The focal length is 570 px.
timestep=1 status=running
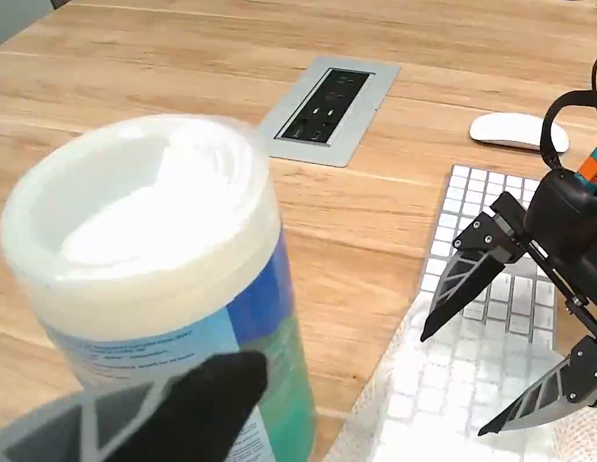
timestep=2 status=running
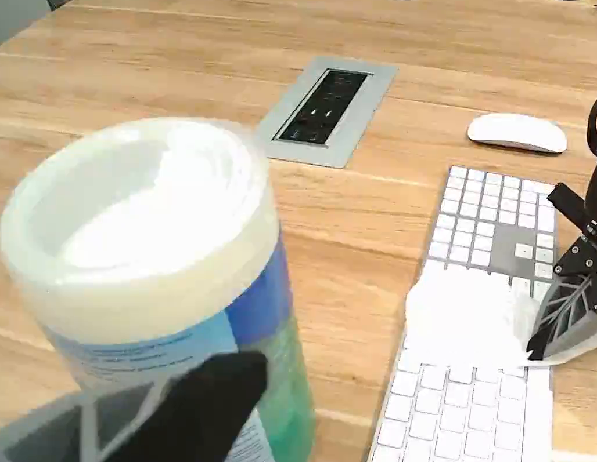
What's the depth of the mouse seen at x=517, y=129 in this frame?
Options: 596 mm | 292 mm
596 mm
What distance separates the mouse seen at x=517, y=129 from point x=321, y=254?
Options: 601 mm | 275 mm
275 mm
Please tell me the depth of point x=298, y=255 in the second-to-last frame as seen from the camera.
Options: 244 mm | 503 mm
503 mm
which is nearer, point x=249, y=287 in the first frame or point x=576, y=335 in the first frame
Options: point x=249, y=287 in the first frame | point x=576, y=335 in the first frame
point x=249, y=287 in the first frame
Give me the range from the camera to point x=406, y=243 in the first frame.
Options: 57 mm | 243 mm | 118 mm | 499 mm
499 mm
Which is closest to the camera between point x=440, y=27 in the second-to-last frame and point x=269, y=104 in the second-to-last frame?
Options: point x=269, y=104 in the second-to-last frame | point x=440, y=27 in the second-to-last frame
point x=269, y=104 in the second-to-last frame
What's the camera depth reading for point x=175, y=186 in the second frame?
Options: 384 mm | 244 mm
244 mm
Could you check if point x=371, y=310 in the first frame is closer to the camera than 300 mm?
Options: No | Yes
No
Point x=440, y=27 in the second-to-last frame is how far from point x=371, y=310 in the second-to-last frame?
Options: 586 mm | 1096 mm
586 mm
